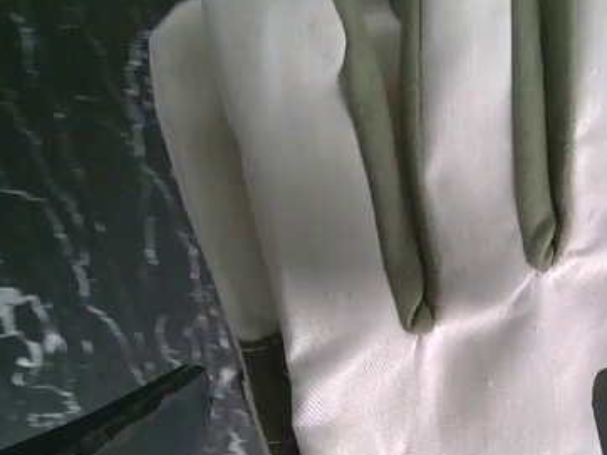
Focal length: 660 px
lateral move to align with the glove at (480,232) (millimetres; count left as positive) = -18
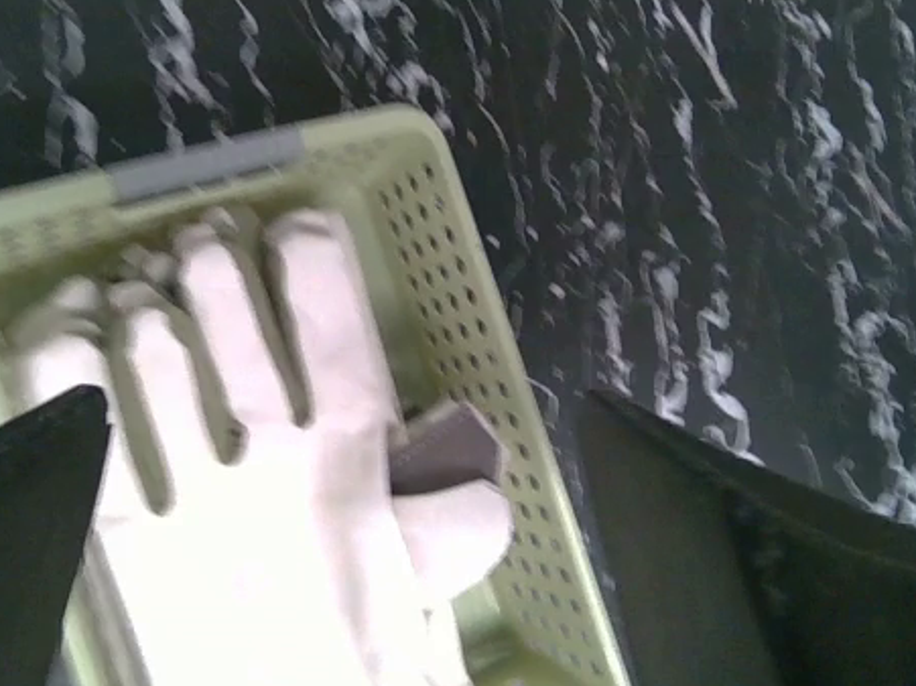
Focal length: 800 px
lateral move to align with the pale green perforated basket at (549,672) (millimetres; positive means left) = -99
